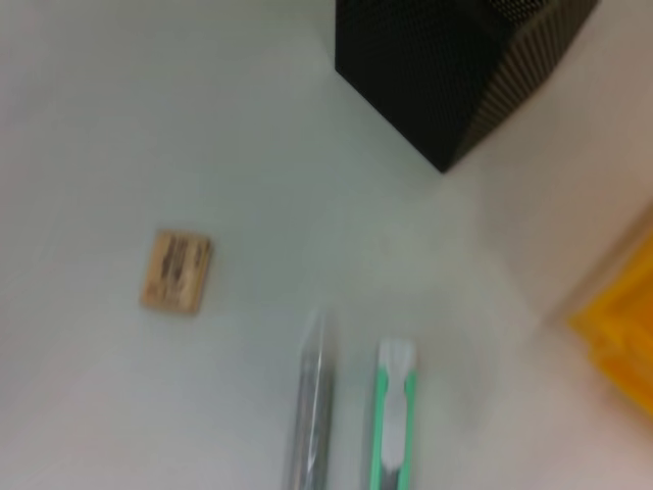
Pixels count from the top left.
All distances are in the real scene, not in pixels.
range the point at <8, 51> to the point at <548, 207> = 25 cm
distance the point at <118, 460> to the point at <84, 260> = 8 cm
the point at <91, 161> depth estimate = 27 cm
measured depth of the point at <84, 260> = 26 cm
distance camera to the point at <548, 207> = 27 cm
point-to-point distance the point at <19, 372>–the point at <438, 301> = 17 cm
